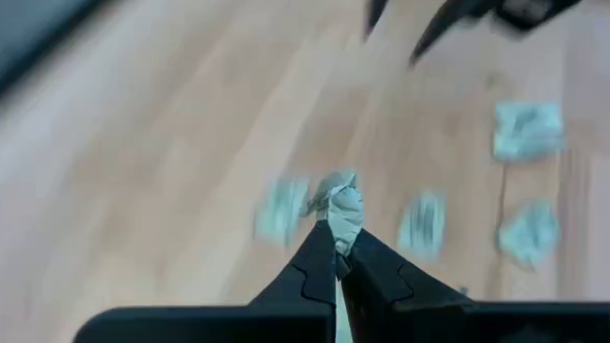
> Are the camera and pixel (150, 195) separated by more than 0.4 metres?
no
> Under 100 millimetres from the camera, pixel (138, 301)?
no
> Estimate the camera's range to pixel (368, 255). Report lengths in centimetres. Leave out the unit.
7.9
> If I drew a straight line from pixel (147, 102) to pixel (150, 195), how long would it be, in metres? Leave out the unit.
0.110
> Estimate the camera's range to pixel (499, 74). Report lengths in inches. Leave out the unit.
14.1
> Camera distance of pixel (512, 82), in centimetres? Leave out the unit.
35.3
